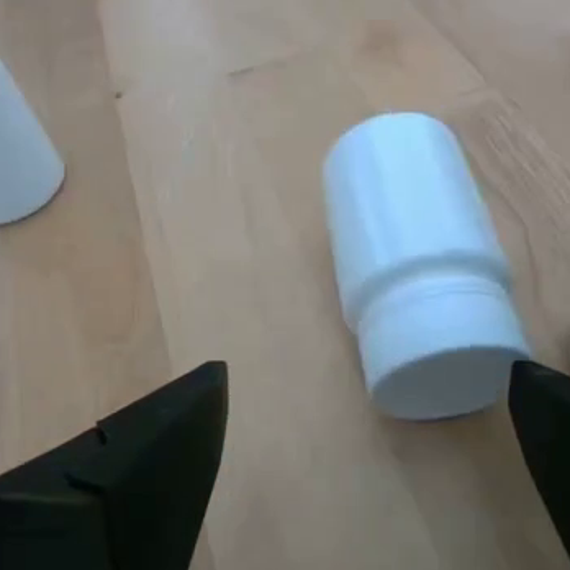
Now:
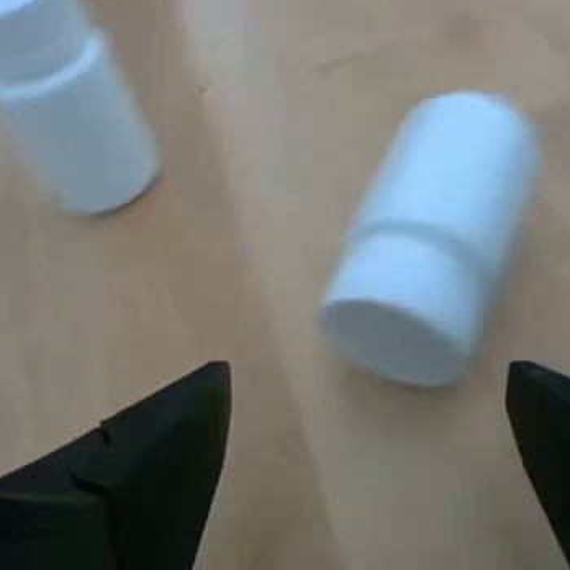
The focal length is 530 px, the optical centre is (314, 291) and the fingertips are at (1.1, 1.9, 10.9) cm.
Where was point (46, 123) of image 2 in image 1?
out of view
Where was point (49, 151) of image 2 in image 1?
out of view
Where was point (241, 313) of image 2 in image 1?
[139, 329]
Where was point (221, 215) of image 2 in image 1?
[127, 226]
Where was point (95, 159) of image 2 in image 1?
out of view
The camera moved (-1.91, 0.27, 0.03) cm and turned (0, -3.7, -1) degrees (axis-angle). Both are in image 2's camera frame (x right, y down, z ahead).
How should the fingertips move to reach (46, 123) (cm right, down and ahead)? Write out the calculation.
In image 1: out of view, so can't triangulate
Estimated depth ≈ 15.6 cm
Right of the camera = (x − centre x) × depth / focal length = (46 − 314) × 15.6 / 530 = -7.9 cm
Down from the camera = (y − centre y) × depth / focal length = (123 − 291) × 15.6 / 530 = -4.9 cm
From the fingertips = (right, down, depth) − fingertips = (-7.9, -4.9, 15.6) − (1.1, 1.9, 10.9) = (-9.0, -6.8, 4.7) cm
Would the fingertips close on that exact spot? no
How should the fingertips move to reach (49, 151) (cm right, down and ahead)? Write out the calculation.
In image 1: out of view, so can't triangulate
Estimated depth ≈ 16.5 cm
Right of the camera = (x − centre x) × depth / focal length = (49 − 314) × 16.5 / 530 = -8.2 cm
Down from the camera = (y − centre y) × depth / focal length = (151 − 291) × 16.5 / 530 = -4.4 cm
From the fingertips = (right, down, depth) − fingertips = (-8.2, -4.4, 16.5) − (1.1, 1.9, 10.9) = (-9.3, -6.3, 5.6) cm
Would the fingertips close on that exact spot? no
